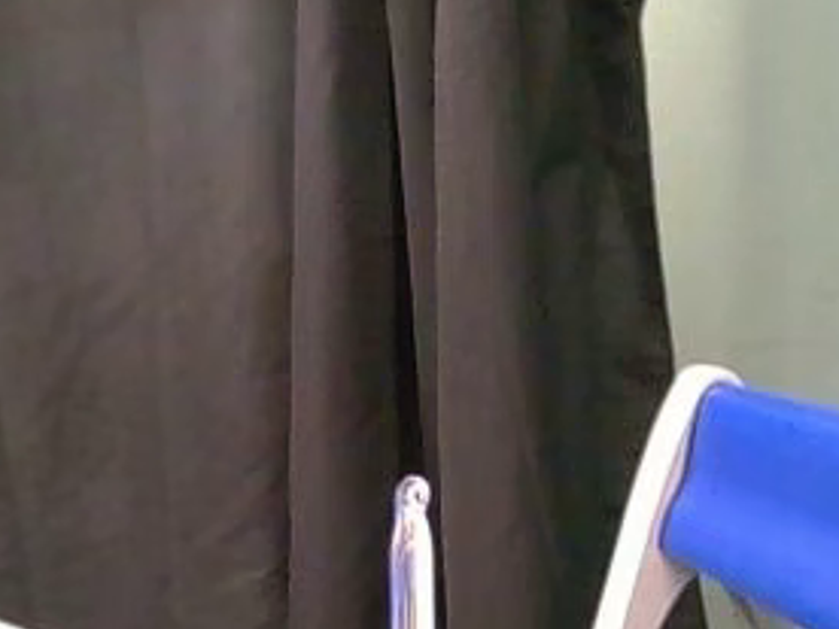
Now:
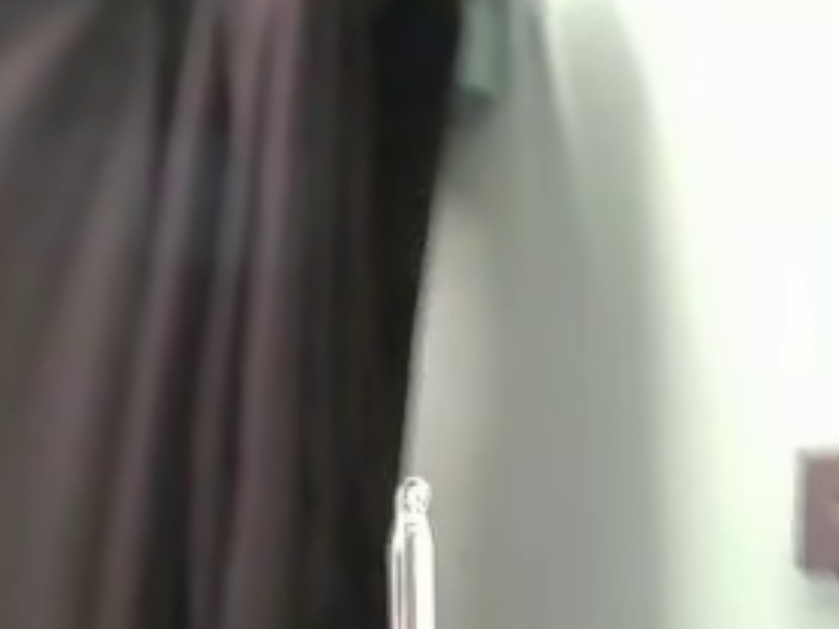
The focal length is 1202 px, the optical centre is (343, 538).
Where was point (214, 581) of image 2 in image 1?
[419, 64]
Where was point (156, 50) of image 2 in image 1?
out of view
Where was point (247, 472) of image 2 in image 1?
out of view
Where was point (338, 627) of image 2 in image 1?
[578, 111]
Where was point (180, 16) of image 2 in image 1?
out of view
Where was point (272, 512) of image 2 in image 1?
out of view
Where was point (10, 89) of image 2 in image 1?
out of view
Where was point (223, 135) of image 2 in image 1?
out of view
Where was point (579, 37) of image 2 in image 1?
out of view
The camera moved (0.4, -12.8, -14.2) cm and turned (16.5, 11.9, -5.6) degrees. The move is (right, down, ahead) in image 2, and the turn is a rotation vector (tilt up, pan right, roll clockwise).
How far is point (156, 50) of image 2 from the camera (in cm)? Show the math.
In image 1: out of view, so can't triangulate
Estimated depth ≈ 133.8 cm
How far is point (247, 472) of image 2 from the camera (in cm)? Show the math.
In image 1: out of view, so can't triangulate
Estimated depth ≈ 106.3 cm
